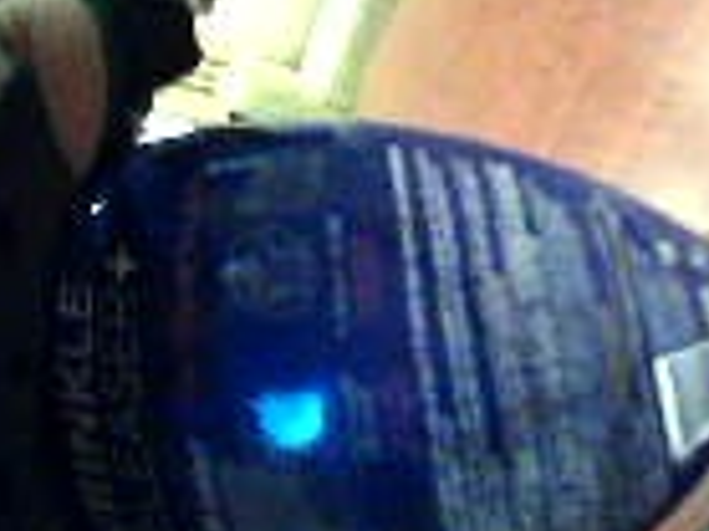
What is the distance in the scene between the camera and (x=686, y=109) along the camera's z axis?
15.5 cm

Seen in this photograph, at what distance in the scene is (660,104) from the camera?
171 mm

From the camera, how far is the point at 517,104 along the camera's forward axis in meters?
0.30

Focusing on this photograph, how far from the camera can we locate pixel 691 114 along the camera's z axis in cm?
15.2

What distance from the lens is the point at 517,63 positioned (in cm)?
30.0

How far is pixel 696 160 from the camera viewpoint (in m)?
0.15

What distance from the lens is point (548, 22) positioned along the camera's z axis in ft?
0.88

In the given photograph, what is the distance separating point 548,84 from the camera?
10.33 inches

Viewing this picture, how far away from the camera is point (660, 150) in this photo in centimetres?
17.1
